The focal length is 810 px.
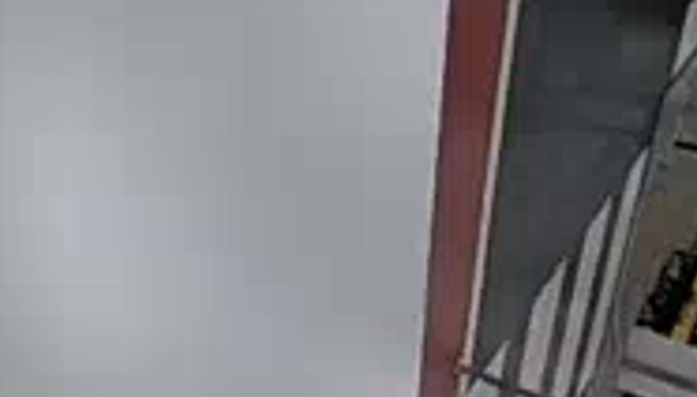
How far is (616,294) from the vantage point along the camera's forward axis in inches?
250.61

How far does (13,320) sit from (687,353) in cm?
737.2

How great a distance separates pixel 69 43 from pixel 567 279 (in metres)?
4.93

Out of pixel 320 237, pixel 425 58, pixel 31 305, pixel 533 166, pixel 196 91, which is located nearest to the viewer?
pixel 31 305

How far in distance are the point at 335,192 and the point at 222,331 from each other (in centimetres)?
10.6

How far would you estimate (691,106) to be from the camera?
22.235ft

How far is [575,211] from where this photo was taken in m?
4.62

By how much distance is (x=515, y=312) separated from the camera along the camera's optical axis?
4.13 meters

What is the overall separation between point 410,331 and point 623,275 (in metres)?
6.17

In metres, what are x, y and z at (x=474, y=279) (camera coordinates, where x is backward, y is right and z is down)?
(-3.448, 0.514, 0.344)

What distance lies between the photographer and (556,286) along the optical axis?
15.570 feet

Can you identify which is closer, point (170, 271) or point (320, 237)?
point (170, 271)

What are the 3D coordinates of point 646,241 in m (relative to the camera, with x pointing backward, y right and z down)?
(-6.876, 2.393, 0.371)

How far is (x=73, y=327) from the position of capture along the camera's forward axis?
0.29 metres

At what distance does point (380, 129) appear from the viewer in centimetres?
47.5

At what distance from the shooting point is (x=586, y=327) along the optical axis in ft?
18.88

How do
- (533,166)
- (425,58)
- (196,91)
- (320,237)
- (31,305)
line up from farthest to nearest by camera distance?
(533,166), (425,58), (320,237), (196,91), (31,305)

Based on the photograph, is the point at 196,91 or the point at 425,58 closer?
the point at 196,91

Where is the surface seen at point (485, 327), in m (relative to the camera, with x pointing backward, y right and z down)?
(-3.782, 0.619, 0.602)

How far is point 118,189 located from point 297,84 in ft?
0.40

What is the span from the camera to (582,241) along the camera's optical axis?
16.475ft

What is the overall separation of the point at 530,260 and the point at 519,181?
609 millimetres

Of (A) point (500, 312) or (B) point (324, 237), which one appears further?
(A) point (500, 312)
